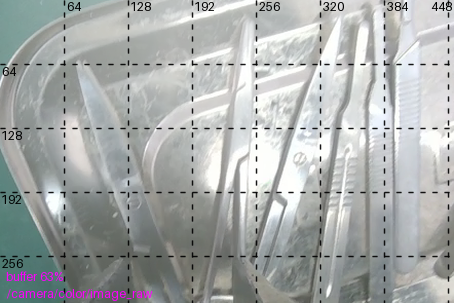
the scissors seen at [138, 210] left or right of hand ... left
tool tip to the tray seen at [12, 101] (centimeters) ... 7.9
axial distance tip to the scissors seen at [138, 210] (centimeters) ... 1.1
